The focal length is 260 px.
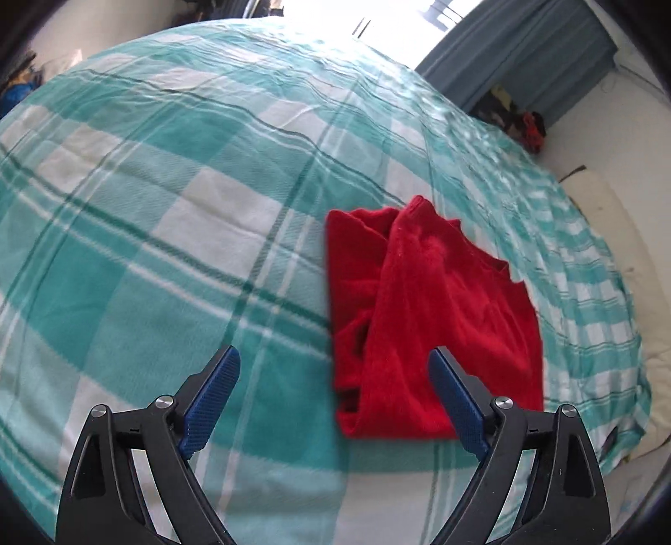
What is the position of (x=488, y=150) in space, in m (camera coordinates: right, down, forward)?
(0.670, -0.543, 0.867)

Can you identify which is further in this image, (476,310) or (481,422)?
(476,310)

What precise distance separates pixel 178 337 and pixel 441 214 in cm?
33.4

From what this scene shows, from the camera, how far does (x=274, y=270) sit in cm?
17.7

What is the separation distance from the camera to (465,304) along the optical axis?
246 millimetres

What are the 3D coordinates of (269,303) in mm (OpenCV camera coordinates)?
(-41, 17, 165)

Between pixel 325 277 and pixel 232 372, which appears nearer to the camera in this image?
pixel 232 372

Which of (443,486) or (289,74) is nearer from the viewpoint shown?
(443,486)

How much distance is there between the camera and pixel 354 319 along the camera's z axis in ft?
0.58

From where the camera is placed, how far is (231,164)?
19.6 centimetres

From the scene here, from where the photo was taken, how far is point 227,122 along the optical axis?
0.21 meters

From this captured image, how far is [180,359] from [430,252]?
0.23m

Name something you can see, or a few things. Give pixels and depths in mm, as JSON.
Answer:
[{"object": "green-and-white checked bedspread", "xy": [168, 210], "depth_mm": 156}]

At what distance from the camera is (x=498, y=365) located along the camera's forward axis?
22.2 cm

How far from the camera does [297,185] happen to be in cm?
22.0

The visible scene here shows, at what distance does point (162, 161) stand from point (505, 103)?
244.6 centimetres

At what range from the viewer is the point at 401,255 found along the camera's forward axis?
0.704ft

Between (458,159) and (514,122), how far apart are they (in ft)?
6.16
